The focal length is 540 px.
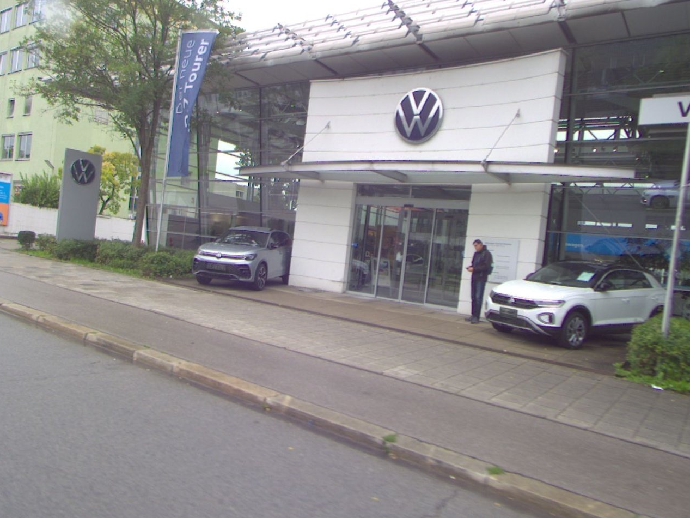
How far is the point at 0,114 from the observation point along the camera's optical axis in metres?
40.6

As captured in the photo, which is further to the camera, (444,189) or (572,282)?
(444,189)

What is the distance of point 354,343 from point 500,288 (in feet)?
12.1

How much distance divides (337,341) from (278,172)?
752 cm

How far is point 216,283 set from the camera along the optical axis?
50.1ft

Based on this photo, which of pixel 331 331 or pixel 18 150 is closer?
pixel 331 331

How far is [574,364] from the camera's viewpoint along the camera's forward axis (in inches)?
348

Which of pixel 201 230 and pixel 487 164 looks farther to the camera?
pixel 201 230

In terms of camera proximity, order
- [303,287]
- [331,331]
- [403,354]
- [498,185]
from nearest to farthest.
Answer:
[403,354] → [331,331] → [498,185] → [303,287]

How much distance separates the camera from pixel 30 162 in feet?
123

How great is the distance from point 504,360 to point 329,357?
2.91m

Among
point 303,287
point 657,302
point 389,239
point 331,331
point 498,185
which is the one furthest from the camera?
point 389,239

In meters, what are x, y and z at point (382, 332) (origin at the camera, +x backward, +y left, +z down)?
(-10.01, -0.68, 1.31)

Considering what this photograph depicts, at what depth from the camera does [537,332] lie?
9908mm

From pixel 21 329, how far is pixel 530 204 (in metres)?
10.5

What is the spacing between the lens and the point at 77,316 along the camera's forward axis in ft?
27.6

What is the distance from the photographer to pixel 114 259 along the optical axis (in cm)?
1637

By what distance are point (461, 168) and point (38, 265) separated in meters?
12.2

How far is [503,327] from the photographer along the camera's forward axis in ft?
36.9

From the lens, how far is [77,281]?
41.6ft

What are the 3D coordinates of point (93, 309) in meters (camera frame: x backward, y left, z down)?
(-9.31, 4.48, 0.87)

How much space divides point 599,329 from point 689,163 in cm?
330

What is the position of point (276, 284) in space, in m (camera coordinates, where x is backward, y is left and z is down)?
(-16.48, 2.11, 0.76)
